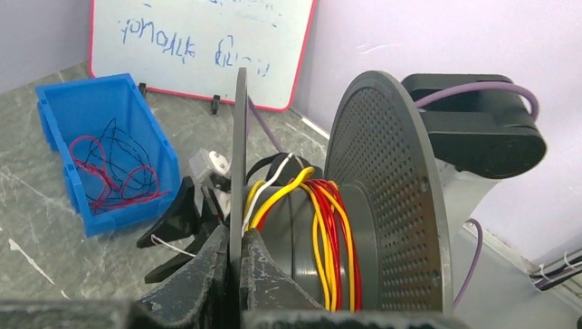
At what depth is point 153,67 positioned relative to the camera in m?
0.77

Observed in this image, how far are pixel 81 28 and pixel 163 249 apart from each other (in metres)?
0.49

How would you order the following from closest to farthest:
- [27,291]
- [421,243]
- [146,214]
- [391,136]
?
1. [421,243]
2. [391,136]
3. [27,291]
4. [146,214]

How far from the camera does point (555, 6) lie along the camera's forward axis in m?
0.63

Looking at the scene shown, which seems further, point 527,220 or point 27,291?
point 527,220

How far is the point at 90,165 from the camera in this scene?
25.27 inches

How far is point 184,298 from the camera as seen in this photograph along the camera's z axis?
0.08 metres

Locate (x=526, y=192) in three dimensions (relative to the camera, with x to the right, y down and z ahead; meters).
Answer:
(0.451, 0.054, 0.788)

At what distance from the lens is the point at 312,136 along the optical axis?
2.916ft

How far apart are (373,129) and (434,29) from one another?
0.62 m

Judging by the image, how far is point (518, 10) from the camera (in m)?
0.65

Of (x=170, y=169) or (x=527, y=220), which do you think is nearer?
(x=170, y=169)

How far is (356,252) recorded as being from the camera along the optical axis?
179 millimetres

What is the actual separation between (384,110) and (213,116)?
68.4 centimetres

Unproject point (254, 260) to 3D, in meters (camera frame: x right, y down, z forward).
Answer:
(-0.010, 0.026, 0.102)

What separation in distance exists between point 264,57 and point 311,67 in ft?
0.43

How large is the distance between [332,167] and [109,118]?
0.58 m

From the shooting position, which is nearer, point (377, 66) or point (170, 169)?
point (170, 169)

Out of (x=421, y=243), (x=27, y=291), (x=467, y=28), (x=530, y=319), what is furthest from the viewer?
(x=530, y=319)

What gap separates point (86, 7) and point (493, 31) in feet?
2.43

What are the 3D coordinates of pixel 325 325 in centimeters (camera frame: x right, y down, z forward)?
(0.3, 1.4, 3.3)

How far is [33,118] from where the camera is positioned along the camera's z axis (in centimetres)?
67.0

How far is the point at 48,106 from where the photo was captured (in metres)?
0.56
